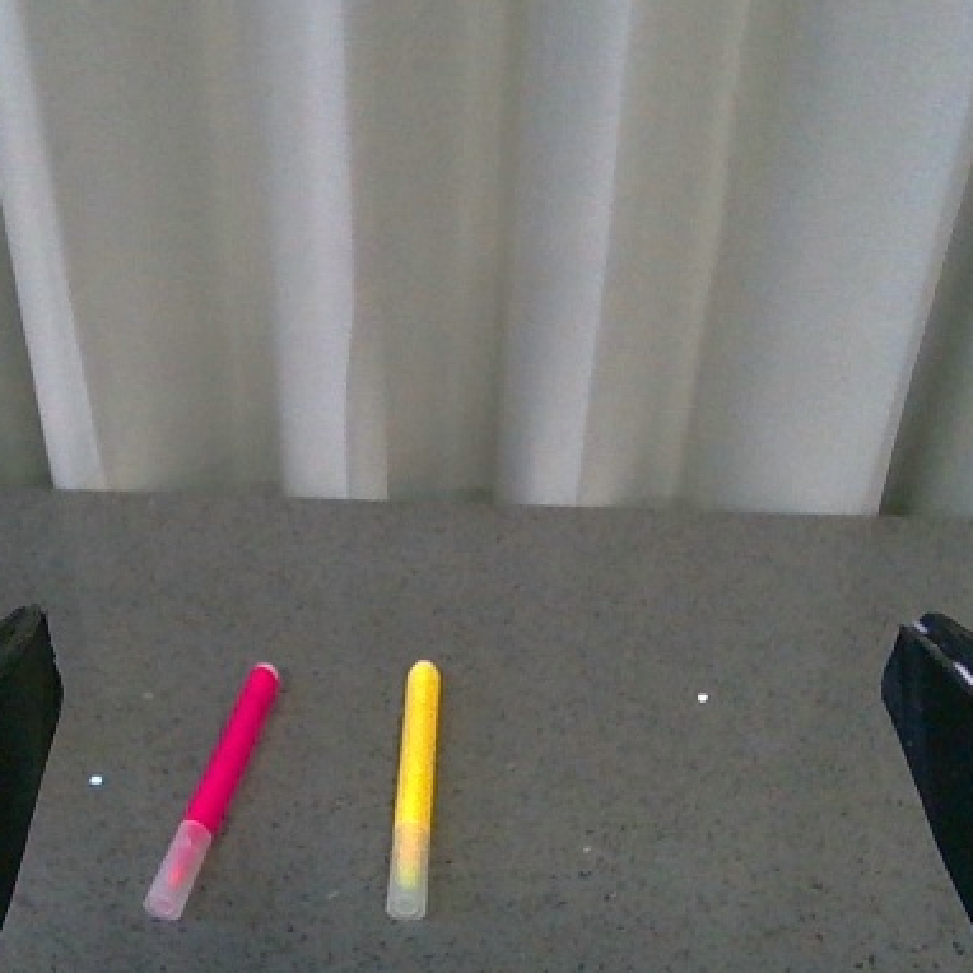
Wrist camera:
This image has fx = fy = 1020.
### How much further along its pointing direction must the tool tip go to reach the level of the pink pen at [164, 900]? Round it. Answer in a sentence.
The remaining forward travel before the fingers are even with the pink pen at [164, 900] is 7 in.

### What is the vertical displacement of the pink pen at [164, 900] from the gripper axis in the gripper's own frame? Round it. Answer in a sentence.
The up/down offset of the pink pen at [164, 900] from the tool axis, in the gripper's own frame, is 12 in down.

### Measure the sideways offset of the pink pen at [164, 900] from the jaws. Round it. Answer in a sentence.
Taken left-right from the claw, the pink pen at [164, 900] is located 4 in to the left.

